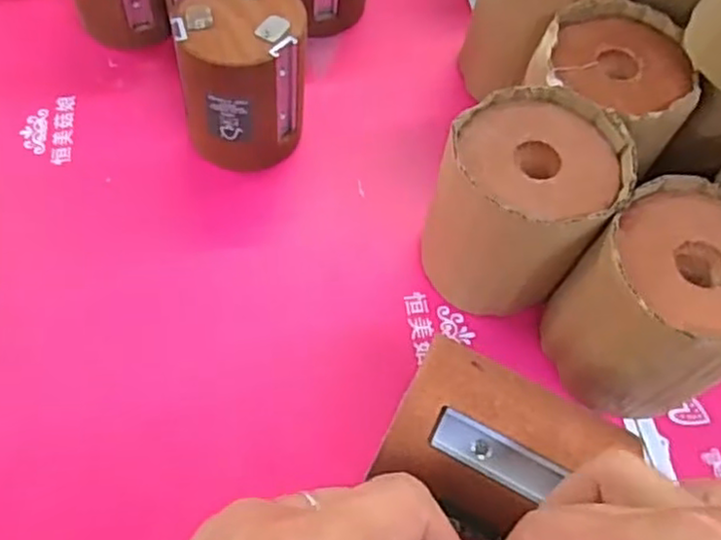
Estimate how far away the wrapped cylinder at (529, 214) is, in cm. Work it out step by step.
Edges: (516, 86), (516, 313)
True size ~ 12.5 cm
Size in pixels = 313 - 86 = 227 px
Focal length ~ 680 px
Depth = focal length * true size / size in pixels = 680 * 12.5 / 227 = 37.4 cm
